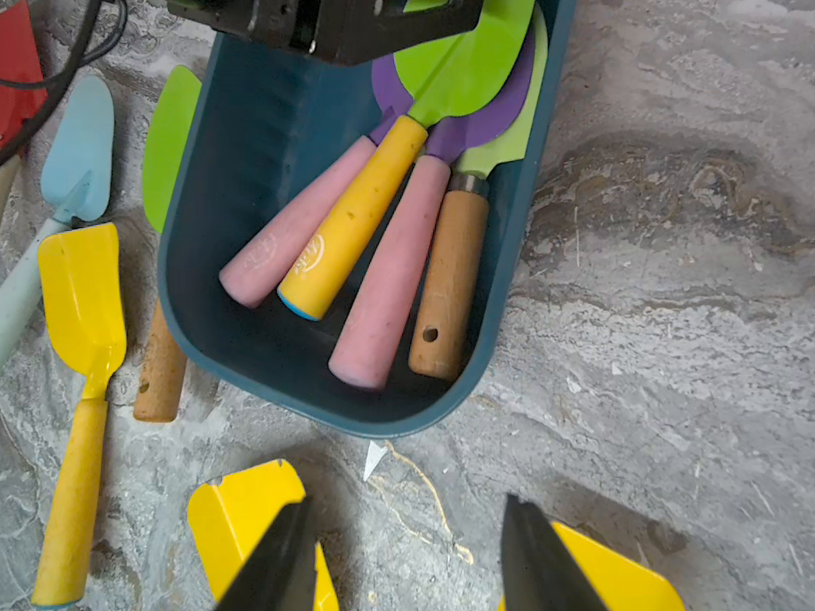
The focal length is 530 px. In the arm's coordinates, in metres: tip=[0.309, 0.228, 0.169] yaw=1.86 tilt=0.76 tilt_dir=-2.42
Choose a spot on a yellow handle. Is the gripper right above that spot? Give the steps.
Yellow handle: pixel (321, 271)
Spot straight below the gripper: (543, 424)
Error right in the picture ≈ -0.092 m
Error up in the picture ≈ 0.063 m
Picture right, in the arm's axes = (cos(yaw), sin(yaw)) = (cos(1.86), sin(1.86)) = (-0.285, 0.958)
Picture up, in the arm's axes = (-sin(yaw), cos(yaw)) = (-0.958, -0.285)
Move = error right × picture right + error up × picture up = -0.092 × (-0.285, 0.958) + 0.063 × (-0.958, -0.285) = (-0.034, -0.106) m
Goal = tip + move = (0.309, 0.228) + (-0.034, -0.106) = (0.275, 0.122) m
Length of the move = √((-0.034)² + (-0.106)²) = 0.111 m
Lined up (within 0.02 m)? 0.111 ≥ 0.02, so no
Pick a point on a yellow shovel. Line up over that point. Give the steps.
Yellow shovel: pixel (80, 254)
Spot straight below the gripper: (543, 424)
Error right in the picture ≈ -0.278 m
Error up in the picture ≈ 0.084 m
Picture right, in the arm's axes = (cos(yaw), sin(yaw)) = (cos(1.86), sin(1.86)) = (-0.285, 0.958)
Picture up, in the arm's axes = (-sin(yaw), cos(yaw)) = (-0.958, -0.285)
Move = error right × picture right + error up × picture up = -0.278 × (-0.285, 0.958) + 0.084 × (-0.958, -0.285) = (-0.001, -0.290) m
Goal = tip + move = (0.309, 0.228) + (-0.001, -0.290) = (0.308, -0.062) m
Length of the move = √((-0.001)² + (-0.290)²) = 0.290 m
Already lined up (within 0.02 m)? 0.290 ≥ 0.02, so no
